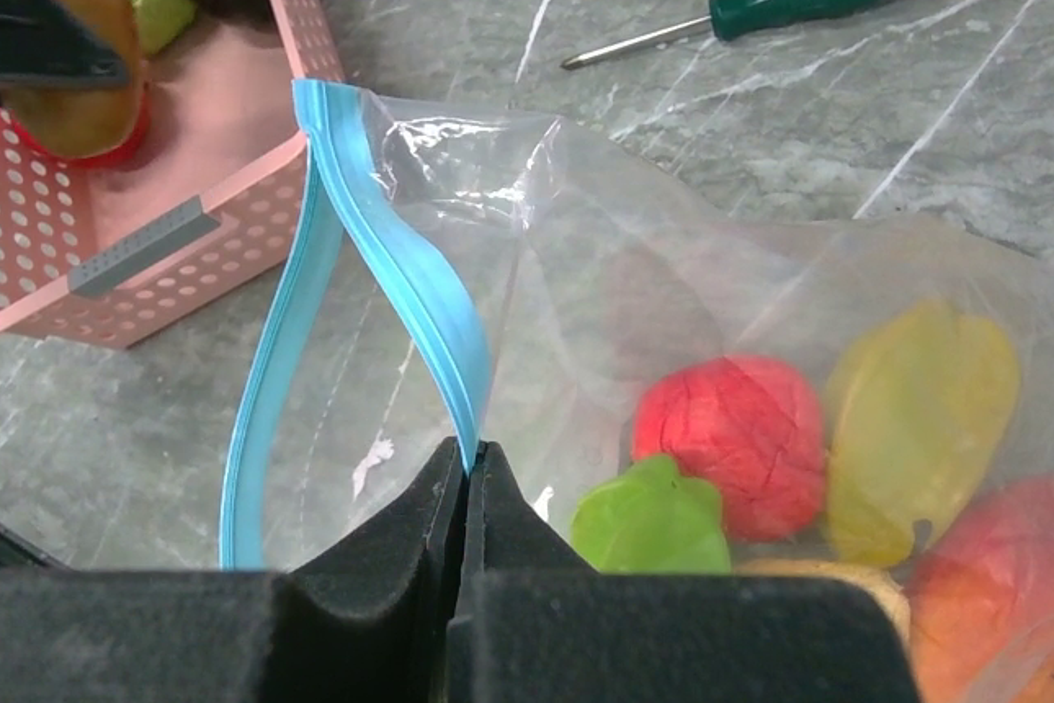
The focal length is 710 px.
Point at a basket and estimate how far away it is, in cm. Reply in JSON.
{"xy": [74, 221], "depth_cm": 43.3}
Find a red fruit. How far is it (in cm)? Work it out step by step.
Position in the image: (727, 416)
Endpoints: (633, 448), (822, 448)
Apparent size = 822 - 633 = 189 px
Physical size ≈ 6.3 cm
Depth = focal length × physical size / apparent size = 710 × 6.3 / 189 = 23.7 cm
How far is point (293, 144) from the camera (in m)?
0.300
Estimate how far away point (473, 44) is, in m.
0.382
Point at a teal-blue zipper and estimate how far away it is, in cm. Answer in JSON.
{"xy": [410, 268], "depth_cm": 14.1}
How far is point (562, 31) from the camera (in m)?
0.365
